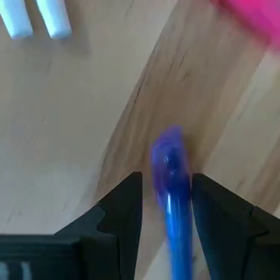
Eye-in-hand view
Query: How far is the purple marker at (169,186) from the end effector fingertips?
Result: About 0.004 metres.
